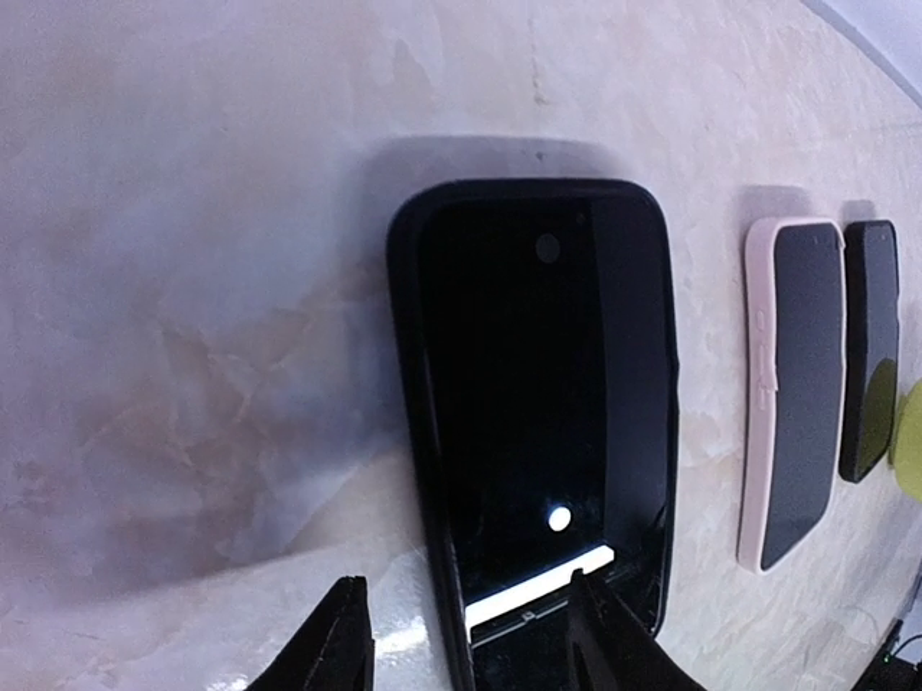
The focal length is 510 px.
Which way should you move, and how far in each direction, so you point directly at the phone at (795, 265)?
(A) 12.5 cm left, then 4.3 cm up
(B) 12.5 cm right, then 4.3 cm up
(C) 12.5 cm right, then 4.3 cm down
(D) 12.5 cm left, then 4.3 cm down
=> B
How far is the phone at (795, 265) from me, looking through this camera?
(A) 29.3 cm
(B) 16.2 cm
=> B
